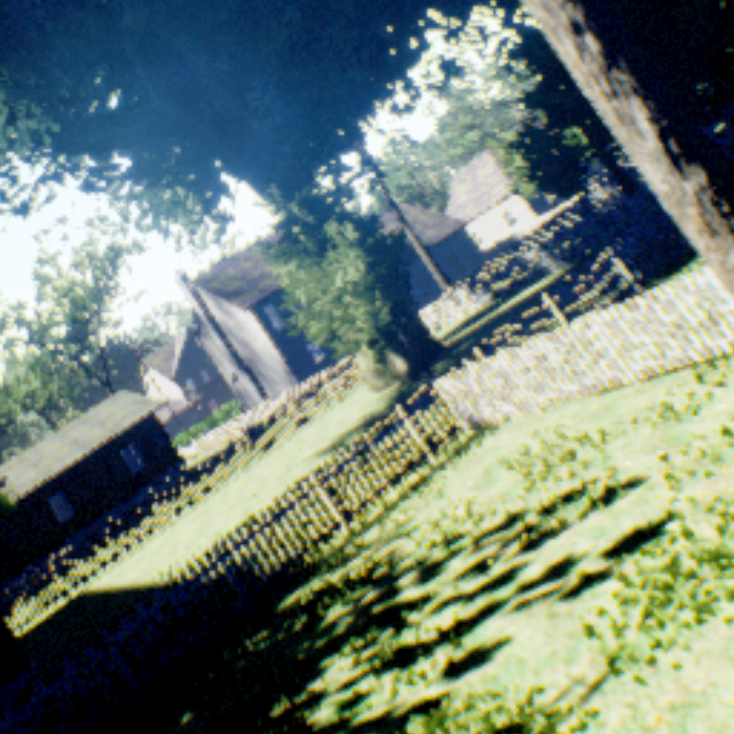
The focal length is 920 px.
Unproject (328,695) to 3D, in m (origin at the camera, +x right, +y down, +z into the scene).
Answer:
(-0.61, 3.77, 12.18)

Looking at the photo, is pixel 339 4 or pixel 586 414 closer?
pixel 586 414

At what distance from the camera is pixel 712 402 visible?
45.5 ft

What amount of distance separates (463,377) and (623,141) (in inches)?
451

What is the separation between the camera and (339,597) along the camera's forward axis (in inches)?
605

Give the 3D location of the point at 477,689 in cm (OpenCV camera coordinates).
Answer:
(90, 294, 1010)

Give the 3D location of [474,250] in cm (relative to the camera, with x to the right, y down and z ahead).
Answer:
(814, -956, 7674)

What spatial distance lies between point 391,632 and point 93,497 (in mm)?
43386

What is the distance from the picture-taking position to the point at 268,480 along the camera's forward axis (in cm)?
3382

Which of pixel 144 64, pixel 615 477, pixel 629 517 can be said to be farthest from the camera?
pixel 144 64

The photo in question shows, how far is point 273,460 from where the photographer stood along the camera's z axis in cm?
3847

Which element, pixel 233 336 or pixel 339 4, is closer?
pixel 339 4

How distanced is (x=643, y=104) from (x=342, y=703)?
7.37m

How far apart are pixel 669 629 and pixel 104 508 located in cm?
4782

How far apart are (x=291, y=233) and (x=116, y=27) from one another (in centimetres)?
1793

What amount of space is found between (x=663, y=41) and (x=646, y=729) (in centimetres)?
3188

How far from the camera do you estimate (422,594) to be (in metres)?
13.5

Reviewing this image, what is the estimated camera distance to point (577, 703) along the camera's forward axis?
348 inches

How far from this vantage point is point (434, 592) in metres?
13.4

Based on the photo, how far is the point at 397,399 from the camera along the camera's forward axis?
33.6m

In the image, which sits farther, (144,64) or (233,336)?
(233,336)

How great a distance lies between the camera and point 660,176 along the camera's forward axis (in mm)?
8684

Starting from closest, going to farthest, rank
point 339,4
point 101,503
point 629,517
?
point 629,517, point 339,4, point 101,503
